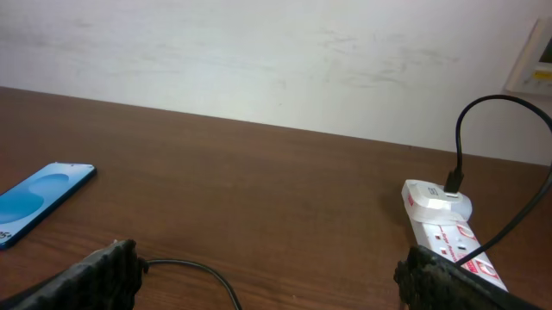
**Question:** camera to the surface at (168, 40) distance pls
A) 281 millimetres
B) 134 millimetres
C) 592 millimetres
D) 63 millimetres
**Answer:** C

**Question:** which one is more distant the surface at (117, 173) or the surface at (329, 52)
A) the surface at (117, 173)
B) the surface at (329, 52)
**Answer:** B

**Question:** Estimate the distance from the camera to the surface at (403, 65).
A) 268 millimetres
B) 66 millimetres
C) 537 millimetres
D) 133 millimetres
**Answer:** C

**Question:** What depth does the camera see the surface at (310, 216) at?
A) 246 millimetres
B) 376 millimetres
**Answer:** B

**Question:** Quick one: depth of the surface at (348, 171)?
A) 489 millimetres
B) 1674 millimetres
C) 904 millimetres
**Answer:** A

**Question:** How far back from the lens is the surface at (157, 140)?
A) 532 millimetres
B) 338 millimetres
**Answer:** A

